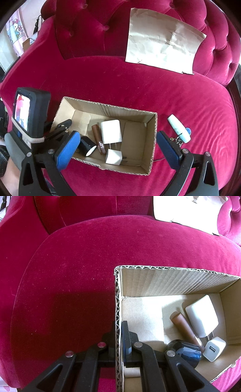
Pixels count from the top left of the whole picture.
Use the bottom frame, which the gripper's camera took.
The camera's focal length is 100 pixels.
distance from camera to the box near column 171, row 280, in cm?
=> Roughly 10.0 cm.
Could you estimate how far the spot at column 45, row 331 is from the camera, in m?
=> Estimated at 0.128 m.
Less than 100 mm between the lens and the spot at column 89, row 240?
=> no
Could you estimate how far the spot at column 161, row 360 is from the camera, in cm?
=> Maybe 6.1 cm.
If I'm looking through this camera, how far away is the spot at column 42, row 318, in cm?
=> Depth: 13.7 cm.
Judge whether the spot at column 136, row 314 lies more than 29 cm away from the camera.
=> no
